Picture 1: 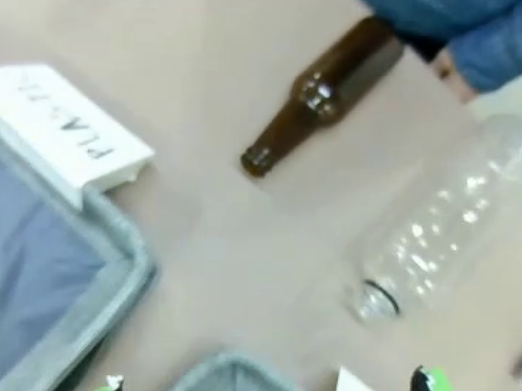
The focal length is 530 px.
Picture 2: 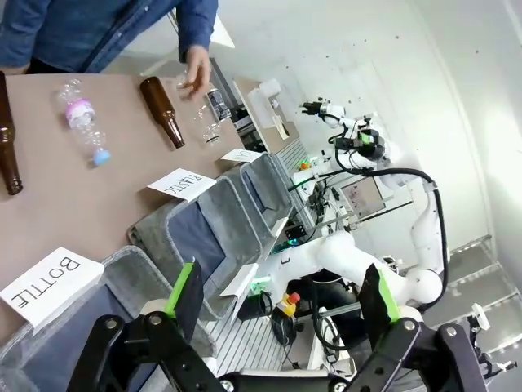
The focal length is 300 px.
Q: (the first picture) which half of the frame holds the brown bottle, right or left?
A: right
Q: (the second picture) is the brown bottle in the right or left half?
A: left
